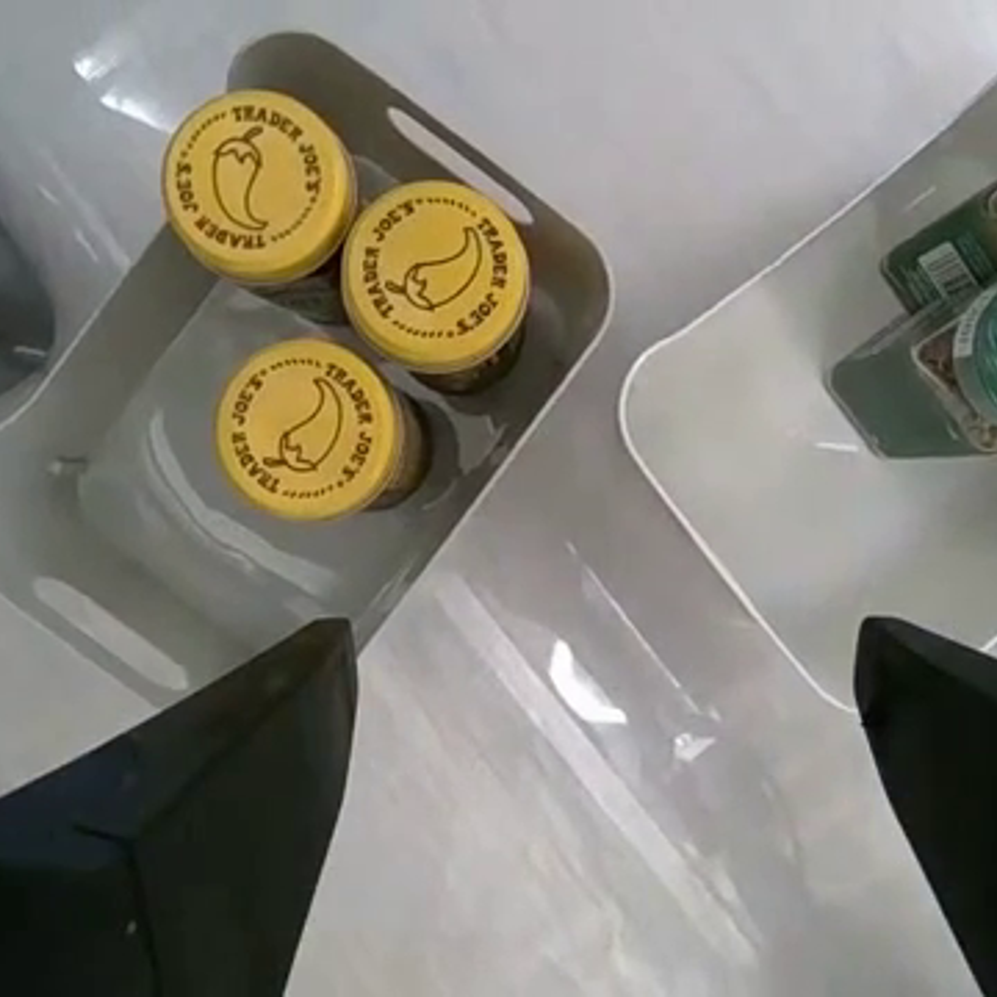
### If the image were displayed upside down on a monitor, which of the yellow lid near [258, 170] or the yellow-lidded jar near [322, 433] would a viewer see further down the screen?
the yellow lid

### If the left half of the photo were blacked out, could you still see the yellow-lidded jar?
no

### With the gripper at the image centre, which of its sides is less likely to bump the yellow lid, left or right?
right

